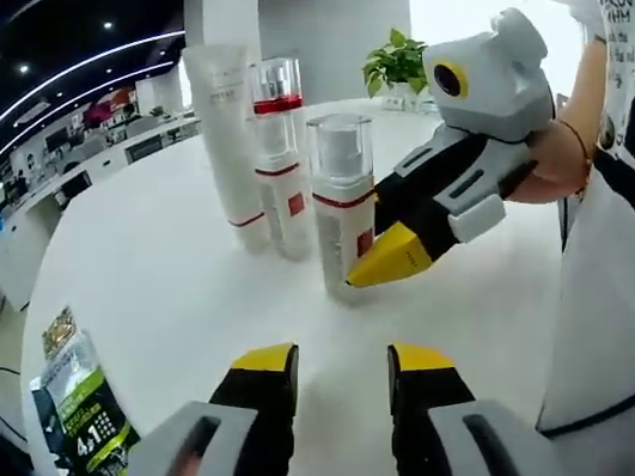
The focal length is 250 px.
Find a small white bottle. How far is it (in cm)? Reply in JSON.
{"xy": [341, 136], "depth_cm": 11.3}
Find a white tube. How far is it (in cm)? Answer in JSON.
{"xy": [215, 67], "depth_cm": 14.3}
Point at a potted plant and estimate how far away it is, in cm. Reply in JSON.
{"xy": [394, 65], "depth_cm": 89.5}
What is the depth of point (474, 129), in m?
0.141
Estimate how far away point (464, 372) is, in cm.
12.0
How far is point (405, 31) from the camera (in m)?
1.721
